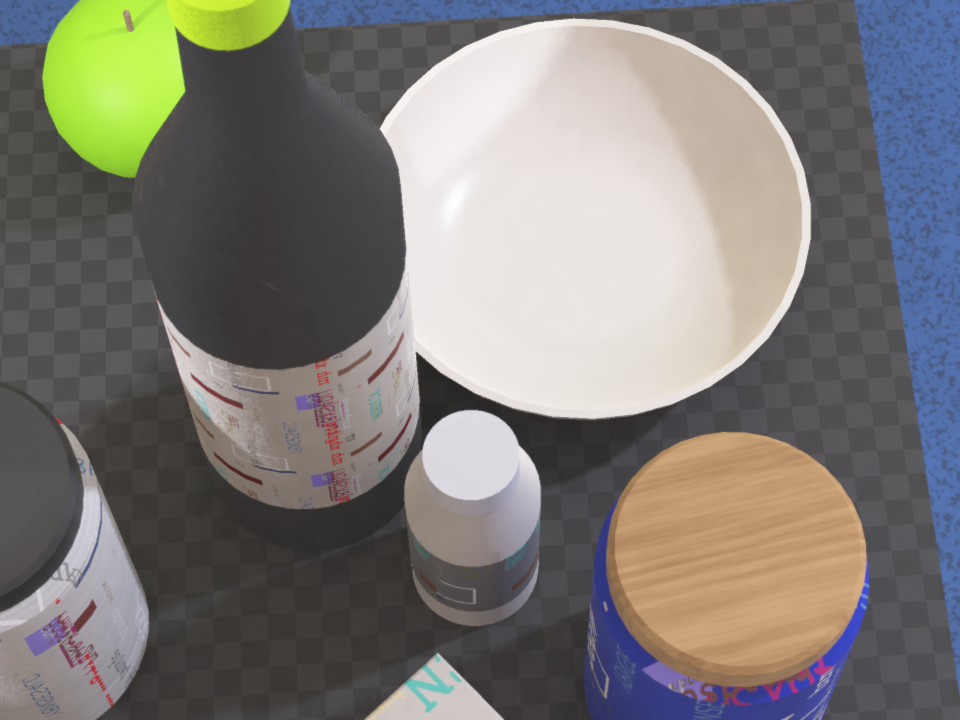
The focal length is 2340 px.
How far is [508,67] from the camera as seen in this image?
2.834 ft

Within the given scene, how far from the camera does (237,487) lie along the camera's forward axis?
777mm

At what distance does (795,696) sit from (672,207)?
0.794ft

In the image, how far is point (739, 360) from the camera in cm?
79.9

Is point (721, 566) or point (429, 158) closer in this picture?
point (721, 566)

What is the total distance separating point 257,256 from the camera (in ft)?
2.066

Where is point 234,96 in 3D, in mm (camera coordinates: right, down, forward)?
(-61, -66, 584)

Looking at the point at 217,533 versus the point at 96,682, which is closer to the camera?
the point at 96,682

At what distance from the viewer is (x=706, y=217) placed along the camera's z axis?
858 mm

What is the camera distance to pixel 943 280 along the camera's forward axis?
1821 mm

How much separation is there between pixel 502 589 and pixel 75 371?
0.600 ft

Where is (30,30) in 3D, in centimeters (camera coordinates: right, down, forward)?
(-37.0, -27.2, 192.7)

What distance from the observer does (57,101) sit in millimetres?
834

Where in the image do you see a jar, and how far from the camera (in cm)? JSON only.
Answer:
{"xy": [725, 586], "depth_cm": 66.6}

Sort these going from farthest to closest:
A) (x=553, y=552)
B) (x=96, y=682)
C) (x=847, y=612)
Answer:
(x=553, y=552) → (x=96, y=682) → (x=847, y=612)

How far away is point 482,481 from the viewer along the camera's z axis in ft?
2.347

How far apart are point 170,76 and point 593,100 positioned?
0.159 metres

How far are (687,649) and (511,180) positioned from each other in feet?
0.859
